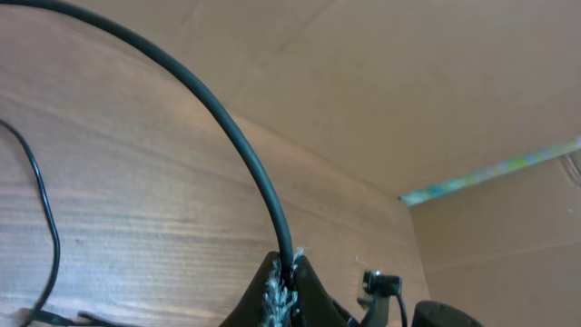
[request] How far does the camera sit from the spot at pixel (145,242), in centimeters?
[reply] It's about 38.8 cm away.
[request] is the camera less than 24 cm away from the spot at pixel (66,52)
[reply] No
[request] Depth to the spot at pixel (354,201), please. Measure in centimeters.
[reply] Close to 79.5 cm.
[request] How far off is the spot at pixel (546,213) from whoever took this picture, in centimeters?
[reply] Maybe 75.7 cm.
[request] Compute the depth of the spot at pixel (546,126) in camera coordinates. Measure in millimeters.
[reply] Approximately 695 mm.
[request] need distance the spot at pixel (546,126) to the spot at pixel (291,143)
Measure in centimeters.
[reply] It's about 60.7 cm.
